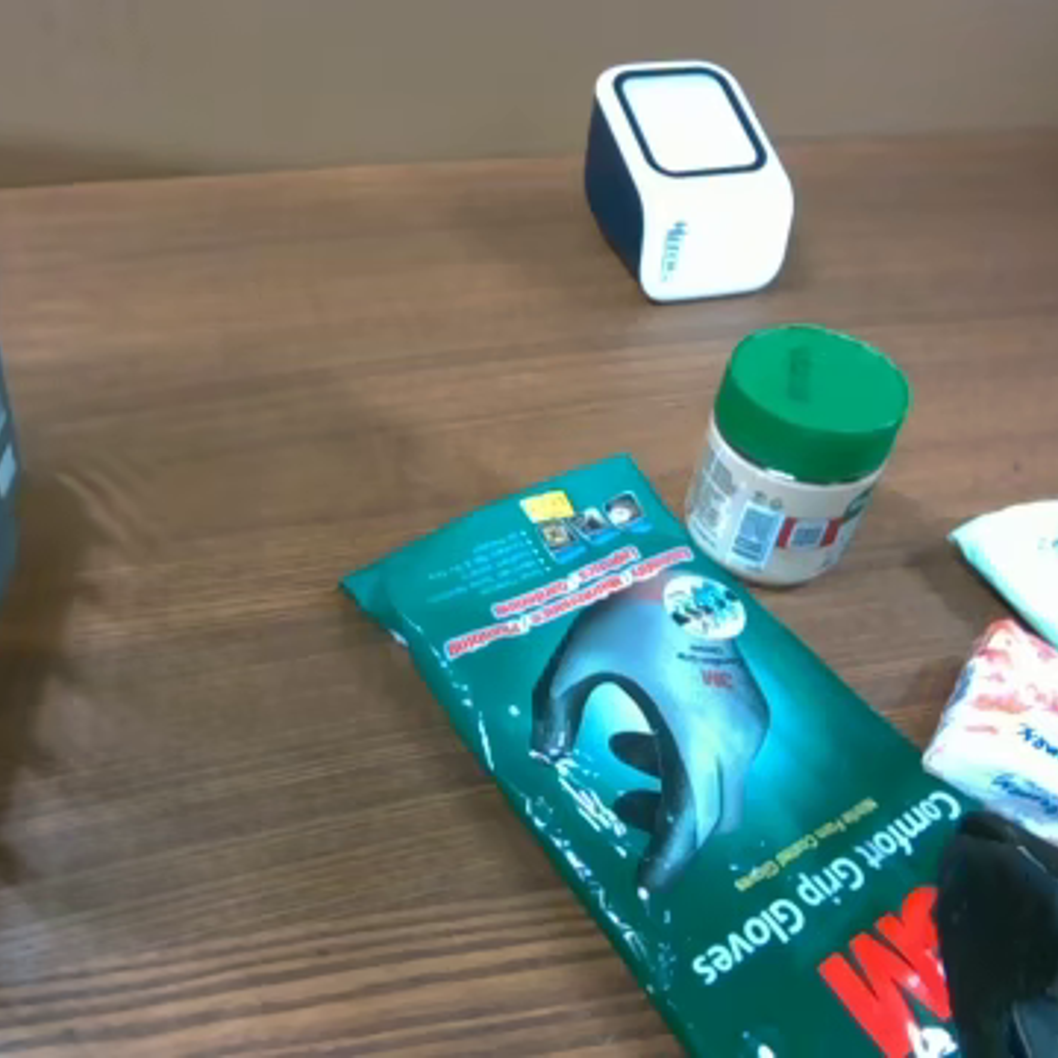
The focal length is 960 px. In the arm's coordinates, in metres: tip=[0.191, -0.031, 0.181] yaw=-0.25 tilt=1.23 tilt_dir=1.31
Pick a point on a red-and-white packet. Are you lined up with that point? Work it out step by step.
Red-and-white packet: pixel (1053, 774)
Going straight down, the gripper lands: below the image
Offset right in the image ~ 0.197 m
Offset up in the image ~ 0.114 m
Image right, in the arm's axes = (cos(yaw), sin(yaw)) = (cos(-0.25), sin(-0.25)) = (0.969, -0.247)
Image up, in the arm's axes = (-sin(yaw), cos(yaw)) = (0.247, 0.969)
Move = offset right * image right + offset up * image up = 0.197 * (0.969, -0.247) + 0.114 * (0.247, 0.969) = (0.219, 0.062) m
New position = tip + move = (0.191, -0.031) + (0.219, 0.062) = (0.410, 0.031) m
Length of the move = sqrt(0.219**2 + 0.062**2) = 0.228 m
Lined up (within 0.02 m)? 0.228 >= 0.02, so no
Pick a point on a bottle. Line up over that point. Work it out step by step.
Bottle: pixel (812, 395)
Going straight down, the gripper lands: below the image
Offset right in the image ~ 0.132 m
Offset up in the image ~ 0.234 m
Image right, in the arm's axes = (cos(yaw), sin(yaw)) = (cos(-0.25), sin(-0.25)) = (0.969, -0.247)
Image up, in the arm's axes = (-sin(yaw), cos(yaw)) = (0.247, 0.969)
Move = offset right * image right + offset up * image up = 0.132 * (0.969, -0.247) + 0.234 * (0.247, 0.969) = (0.186, 0.194) m
New position = tip + move = (0.191, -0.031) + (0.186, 0.194) = (0.377, 0.163) m
Length of the move = sqrt(0.186**2 + 0.194**2) = 0.269 m
Already lined up (within 0.02 m)? 0.269 >= 0.02, so no
